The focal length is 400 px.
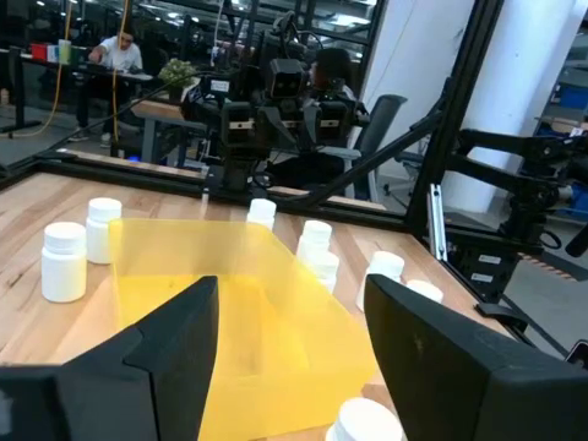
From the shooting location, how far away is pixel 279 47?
1.971 ft

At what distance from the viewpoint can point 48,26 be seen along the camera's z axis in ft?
11.33

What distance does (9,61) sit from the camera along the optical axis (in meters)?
3.58

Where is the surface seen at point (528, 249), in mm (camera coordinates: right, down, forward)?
(466, 58, 829)

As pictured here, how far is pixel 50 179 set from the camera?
658 mm

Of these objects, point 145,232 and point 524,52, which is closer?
point 145,232

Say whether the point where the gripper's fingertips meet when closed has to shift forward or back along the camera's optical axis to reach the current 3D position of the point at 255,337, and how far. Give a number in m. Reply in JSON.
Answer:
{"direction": "forward", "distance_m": 0.279}

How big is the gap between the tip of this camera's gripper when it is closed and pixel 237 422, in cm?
19.3

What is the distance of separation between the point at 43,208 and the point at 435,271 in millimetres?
608

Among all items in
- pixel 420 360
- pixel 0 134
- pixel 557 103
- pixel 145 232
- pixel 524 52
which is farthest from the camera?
pixel 557 103

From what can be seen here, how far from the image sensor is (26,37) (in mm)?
3459

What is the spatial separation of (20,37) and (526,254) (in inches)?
171.68

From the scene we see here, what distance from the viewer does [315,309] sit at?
392 mm

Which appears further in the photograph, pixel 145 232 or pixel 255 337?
pixel 145 232

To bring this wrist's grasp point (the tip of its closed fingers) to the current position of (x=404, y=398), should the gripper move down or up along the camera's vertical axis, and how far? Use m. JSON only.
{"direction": "down", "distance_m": 0.017}

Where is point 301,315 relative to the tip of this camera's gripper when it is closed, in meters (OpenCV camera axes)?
(0.007, 0.078, 0.302)

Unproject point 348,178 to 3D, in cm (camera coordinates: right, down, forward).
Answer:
(10.2, -8.0, 77.0)

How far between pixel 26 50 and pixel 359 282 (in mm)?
4191

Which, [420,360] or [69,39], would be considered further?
[69,39]

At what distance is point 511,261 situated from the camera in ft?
2.73

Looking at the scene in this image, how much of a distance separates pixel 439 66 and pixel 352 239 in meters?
3.78

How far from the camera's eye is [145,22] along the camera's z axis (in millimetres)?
3277

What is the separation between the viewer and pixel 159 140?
2.08m

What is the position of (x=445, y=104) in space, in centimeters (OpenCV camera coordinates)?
(27.0, -20.8, 73.9)

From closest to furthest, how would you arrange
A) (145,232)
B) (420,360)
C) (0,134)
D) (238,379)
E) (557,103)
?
(420,360) → (238,379) → (145,232) → (0,134) → (557,103)

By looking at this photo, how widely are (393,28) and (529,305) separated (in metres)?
2.66

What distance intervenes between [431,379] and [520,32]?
425.1cm
